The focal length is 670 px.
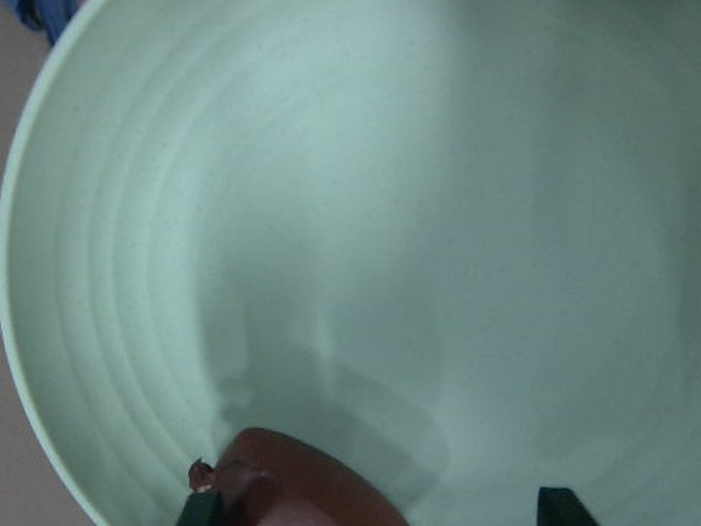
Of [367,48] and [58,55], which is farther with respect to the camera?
[367,48]

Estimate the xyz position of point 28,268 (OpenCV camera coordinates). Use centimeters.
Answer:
(-7.5, 0.1, 15.2)

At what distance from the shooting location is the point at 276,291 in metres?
0.174

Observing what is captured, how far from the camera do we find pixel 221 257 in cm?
17.1

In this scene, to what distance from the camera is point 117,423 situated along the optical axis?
174 mm

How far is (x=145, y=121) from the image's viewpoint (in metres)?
0.156

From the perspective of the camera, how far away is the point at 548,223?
6.59 inches

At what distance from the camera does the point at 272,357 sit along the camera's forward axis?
0.590 feet

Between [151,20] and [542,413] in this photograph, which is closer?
[151,20]

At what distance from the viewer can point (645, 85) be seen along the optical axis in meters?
0.154

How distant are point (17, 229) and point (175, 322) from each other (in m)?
0.047

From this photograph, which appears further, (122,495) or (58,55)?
(122,495)

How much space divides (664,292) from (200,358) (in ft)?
0.398

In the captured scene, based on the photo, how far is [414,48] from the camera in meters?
0.156

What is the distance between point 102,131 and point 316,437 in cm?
9.9

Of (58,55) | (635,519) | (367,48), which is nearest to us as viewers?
(58,55)

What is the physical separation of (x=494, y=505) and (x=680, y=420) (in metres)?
0.054

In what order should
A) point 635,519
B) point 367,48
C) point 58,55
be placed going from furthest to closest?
point 635,519
point 367,48
point 58,55

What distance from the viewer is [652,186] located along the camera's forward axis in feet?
0.533

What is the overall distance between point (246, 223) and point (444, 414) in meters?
0.075

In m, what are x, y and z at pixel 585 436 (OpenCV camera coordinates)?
(0.064, 0.047, 0.183)

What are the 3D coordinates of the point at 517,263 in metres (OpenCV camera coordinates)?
(0.042, 0.000, 0.171)

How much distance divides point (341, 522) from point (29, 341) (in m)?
0.085
